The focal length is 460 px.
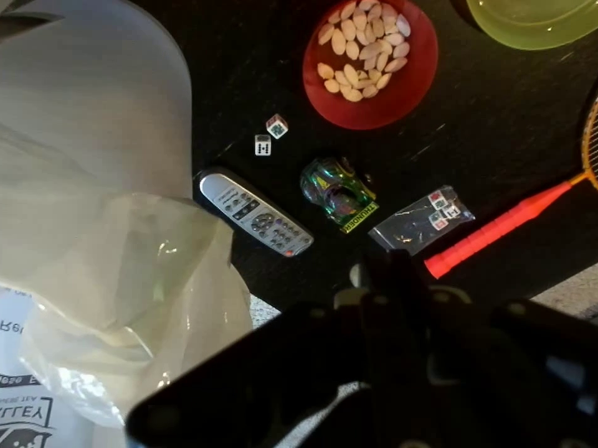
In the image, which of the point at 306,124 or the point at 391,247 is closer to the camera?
the point at 306,124

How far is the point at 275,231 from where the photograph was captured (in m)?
0.556

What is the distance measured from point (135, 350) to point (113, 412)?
1.12 inches

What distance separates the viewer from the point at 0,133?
0.545 ft

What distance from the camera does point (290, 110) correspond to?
0.468 m

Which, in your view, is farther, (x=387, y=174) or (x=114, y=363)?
(x=387, y=174)

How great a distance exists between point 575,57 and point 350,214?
0.281 metres

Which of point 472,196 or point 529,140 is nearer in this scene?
point 529,140

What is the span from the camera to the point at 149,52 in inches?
14.26

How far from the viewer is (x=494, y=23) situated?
427 mm

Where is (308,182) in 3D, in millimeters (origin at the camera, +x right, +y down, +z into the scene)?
(11, -46, 501)

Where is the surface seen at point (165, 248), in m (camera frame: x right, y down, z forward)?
(-0.053, 0.010, 0.182)

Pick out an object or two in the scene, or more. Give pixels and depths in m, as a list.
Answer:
- red bowl [370, 117]: 0.448 m
- remote [258, 214]: 0.533 m
- racket [494, 231]: 0.590 m
- toy car [336, 189]: 0.493 m
- green bowl [550, 32]: 0.440 m
- liner [89, 249]: 0.159 m

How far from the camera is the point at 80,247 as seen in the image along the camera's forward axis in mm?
157

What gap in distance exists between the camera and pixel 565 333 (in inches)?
4.27

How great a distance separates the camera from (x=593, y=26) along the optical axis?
1.439ft

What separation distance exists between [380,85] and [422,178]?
0.145 metres

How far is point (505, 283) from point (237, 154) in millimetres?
464
